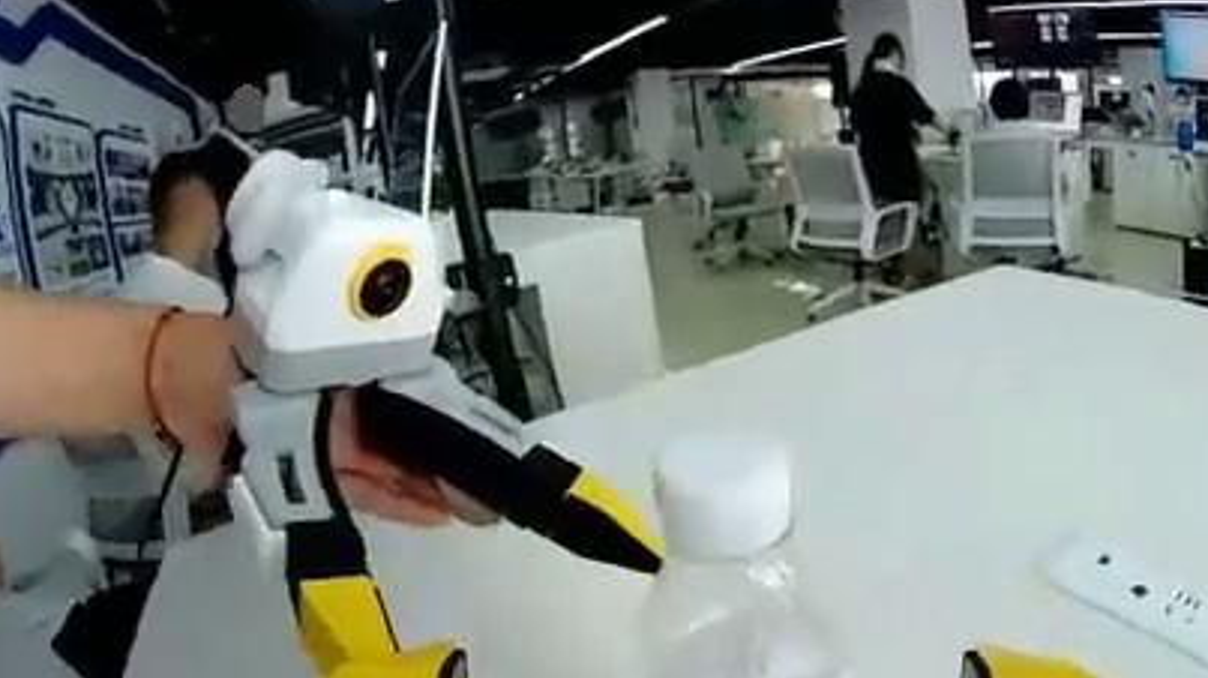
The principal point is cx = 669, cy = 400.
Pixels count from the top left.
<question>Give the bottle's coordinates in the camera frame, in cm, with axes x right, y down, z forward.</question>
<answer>(1.1, 7.3, 13.7)</answer>
